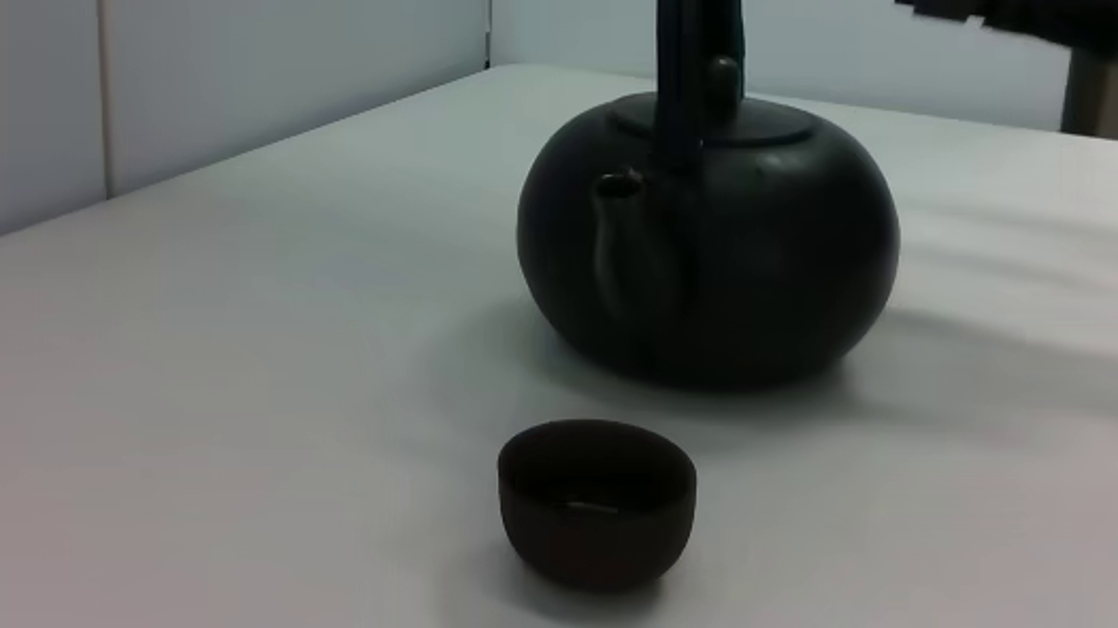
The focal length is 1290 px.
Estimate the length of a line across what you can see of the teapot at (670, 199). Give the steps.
Physical size ≈ 11.4 cm
Opposite edges: (533, 290), (803, 112)
Size in pixels = √((803 − 533)² + (290 − 112)²) = 323 px
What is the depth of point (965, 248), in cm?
59.8
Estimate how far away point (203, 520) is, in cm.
36.5
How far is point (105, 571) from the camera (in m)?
0.34
